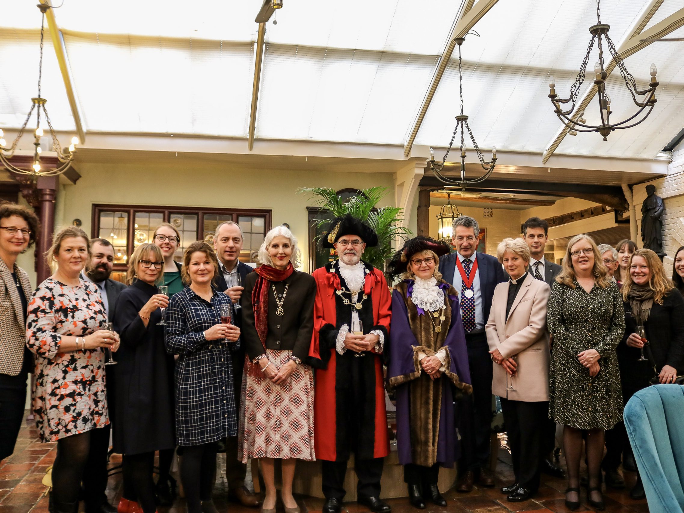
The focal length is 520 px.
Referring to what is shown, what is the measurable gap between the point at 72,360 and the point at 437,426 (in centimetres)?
208

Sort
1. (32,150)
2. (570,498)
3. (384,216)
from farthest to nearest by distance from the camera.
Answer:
(32,150) → (384,216) → (570,498)

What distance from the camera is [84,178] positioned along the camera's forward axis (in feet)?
25.0

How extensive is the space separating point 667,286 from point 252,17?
502 centimetres

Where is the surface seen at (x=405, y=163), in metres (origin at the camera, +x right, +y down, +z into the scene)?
(0.92, -1.36, 7.63)

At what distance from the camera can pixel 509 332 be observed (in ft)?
11.1

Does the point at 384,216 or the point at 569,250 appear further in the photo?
the point at 384,216

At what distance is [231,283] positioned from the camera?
3.44 metres

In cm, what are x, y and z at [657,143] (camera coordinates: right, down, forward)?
(491, -175, 804)

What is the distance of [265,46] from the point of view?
623cm

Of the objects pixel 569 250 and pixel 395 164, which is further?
pixel 395 164

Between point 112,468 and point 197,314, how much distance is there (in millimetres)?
1682

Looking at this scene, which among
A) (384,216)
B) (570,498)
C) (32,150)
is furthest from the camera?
(32,150)

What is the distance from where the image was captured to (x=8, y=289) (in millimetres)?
2716

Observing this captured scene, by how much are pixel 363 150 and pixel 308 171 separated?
1088 mm

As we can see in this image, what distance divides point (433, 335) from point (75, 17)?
5.32 meters

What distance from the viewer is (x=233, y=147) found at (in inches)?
280

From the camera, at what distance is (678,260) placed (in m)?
3.90

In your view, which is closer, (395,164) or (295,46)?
(295,46)

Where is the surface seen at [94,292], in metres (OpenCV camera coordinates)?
(-1.37, 0.20, 2.92)

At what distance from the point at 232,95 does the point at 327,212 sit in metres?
2.25

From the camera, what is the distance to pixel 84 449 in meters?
2.74

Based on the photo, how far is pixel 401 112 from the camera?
703 cm
